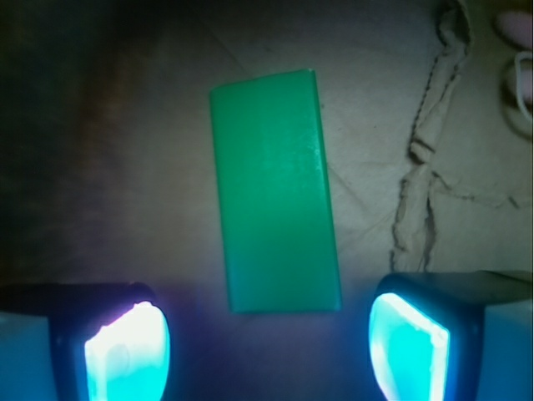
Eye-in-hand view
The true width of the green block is 4cm.
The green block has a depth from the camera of 10cm.
